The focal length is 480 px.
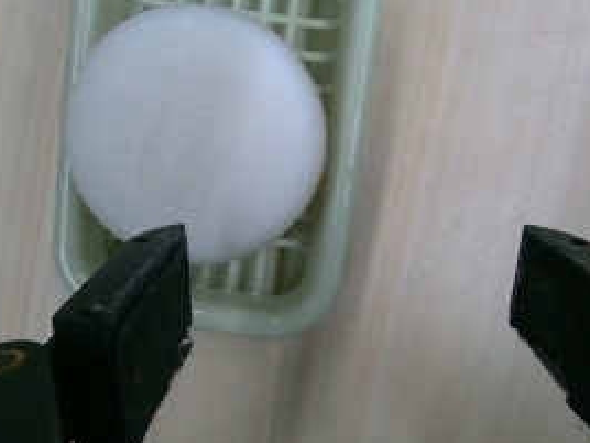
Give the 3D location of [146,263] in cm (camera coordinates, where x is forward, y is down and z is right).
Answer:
(7.9, 0.7, -2.4)

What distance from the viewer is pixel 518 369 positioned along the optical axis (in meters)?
0.170

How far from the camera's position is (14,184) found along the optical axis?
173 mm

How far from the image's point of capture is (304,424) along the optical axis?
0.579ft

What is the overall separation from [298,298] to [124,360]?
3.01 inches

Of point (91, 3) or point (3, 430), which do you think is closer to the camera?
point (3, 430)

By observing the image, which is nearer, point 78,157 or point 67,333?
point 67,333

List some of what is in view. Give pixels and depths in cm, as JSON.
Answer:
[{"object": "pale green soap dish", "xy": [351, 159], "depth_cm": 13.4}, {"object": "round white soap bar", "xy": [197, 148], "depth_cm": 11.4}]

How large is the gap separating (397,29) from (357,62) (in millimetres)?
40

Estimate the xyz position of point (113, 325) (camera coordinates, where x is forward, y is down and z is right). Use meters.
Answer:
(0.065, 0.014, -0.025)

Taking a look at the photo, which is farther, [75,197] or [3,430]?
[75,197]

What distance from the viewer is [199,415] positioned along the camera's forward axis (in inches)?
7.01

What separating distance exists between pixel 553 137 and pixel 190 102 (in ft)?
0.405

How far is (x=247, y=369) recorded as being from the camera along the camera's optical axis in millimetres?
175

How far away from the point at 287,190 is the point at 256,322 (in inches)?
1.77

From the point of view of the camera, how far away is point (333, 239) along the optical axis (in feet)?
0.444

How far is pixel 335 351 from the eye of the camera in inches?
6.81

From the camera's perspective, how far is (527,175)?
163 millimetres
